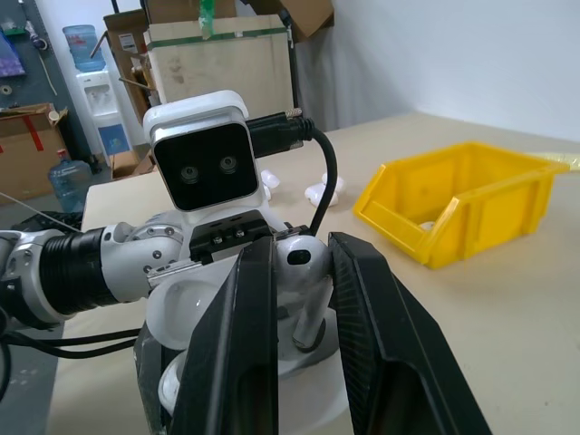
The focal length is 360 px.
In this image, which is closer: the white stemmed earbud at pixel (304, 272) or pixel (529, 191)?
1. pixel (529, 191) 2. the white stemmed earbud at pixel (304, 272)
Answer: 2.
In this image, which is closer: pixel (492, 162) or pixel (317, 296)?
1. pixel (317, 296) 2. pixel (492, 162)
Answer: 1.
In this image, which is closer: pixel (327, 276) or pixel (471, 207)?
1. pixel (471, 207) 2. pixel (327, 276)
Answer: 2.
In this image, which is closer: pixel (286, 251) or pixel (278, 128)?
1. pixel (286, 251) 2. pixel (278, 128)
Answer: 1.
